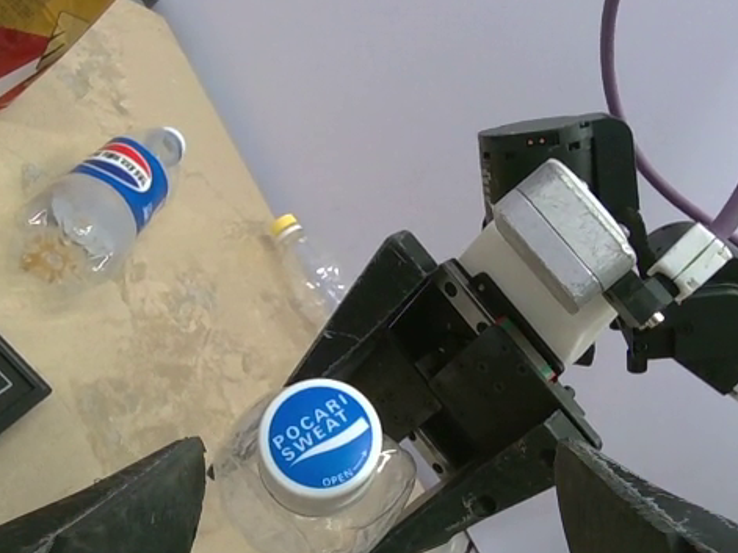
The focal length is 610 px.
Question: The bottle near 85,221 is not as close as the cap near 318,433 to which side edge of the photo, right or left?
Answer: right

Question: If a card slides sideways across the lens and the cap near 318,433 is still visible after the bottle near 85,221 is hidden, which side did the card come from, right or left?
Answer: left

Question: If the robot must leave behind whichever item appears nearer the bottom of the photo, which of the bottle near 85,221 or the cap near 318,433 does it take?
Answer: the bottle

